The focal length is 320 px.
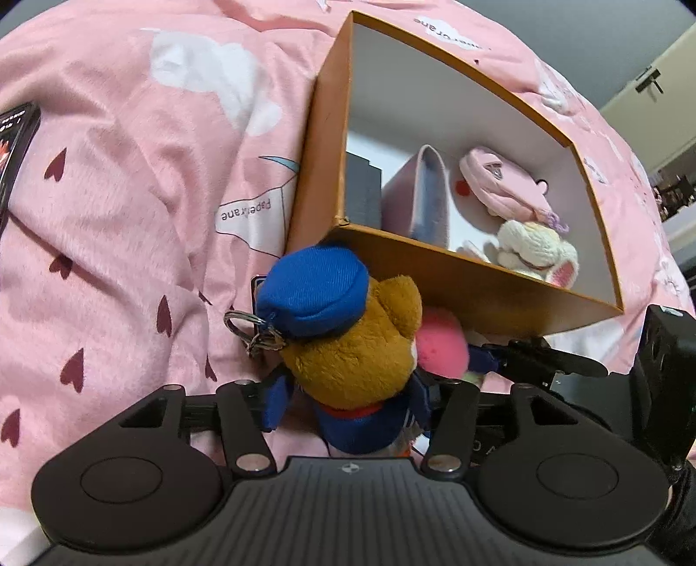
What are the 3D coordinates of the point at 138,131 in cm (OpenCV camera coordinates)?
(-11.3, -8.4, 13.0)

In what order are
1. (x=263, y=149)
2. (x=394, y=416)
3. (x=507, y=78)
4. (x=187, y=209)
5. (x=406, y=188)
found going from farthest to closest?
(x=507, y=78) → (x=263, y=149) → (x=406, y=188) → (x=187, y=209) → (x=394, y=416)

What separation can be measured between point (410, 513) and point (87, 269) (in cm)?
12.1

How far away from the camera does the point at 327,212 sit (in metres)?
0.137

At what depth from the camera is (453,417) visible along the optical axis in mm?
78

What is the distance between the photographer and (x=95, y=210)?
0.095m

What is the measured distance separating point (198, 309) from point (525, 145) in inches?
14.83

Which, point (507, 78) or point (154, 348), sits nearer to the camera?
point (154, 348)

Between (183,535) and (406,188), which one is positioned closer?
(183,535)

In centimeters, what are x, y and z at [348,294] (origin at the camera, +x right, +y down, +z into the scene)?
(-0.1, 0.1, 10.8)

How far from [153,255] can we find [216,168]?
0.076 m

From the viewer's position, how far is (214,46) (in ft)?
0.626

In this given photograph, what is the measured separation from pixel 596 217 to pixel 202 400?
14.96 inches

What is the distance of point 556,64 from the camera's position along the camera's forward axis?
1.379 metres

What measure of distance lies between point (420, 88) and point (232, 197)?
208 mm

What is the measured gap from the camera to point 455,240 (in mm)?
311

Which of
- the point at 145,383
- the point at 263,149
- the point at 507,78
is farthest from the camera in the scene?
the point at 507,78

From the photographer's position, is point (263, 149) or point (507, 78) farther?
point (507, 78)

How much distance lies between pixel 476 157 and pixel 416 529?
1.121ft

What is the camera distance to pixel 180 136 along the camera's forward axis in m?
0.146

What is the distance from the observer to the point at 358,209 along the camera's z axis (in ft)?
0.597

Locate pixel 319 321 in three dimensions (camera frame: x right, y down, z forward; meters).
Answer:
(-0.010, 0.010, 0.105)

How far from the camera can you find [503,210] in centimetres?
31.0
